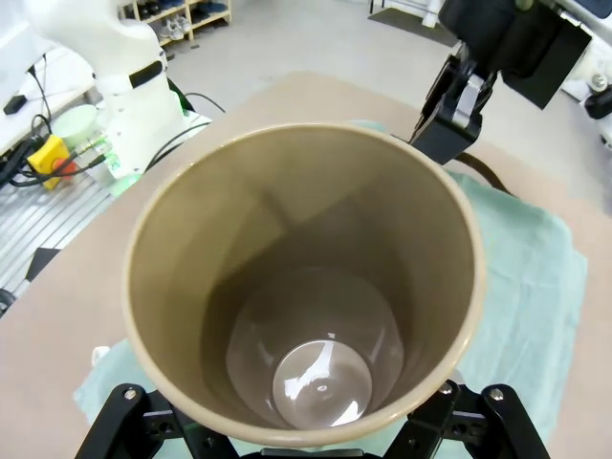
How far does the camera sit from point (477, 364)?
0.815 feet

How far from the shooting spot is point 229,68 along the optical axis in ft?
7.249

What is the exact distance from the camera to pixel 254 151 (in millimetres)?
112

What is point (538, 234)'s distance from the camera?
1.059 ft

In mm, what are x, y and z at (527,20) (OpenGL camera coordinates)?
(122, 123, -141)

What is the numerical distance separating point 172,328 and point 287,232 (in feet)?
0.198

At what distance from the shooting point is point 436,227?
9.8cm

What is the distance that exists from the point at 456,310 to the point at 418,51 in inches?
119.85

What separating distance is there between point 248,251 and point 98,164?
56.3 centimetres

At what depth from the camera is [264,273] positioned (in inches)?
5.81

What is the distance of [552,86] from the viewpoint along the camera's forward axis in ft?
0.538

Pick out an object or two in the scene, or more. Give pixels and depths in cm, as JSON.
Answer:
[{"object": "tan-brown cup", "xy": [306, 288], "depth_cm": 15.9}]

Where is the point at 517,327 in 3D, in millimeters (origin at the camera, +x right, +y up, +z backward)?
(187, -81, -267)

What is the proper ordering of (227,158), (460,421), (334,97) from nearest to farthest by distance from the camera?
(460,421) < (227,158) < (334,97)

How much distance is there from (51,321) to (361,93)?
487 mm

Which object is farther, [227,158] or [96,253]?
[96,253]

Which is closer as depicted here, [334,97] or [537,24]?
[537,24]

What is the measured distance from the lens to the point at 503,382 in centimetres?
23.7
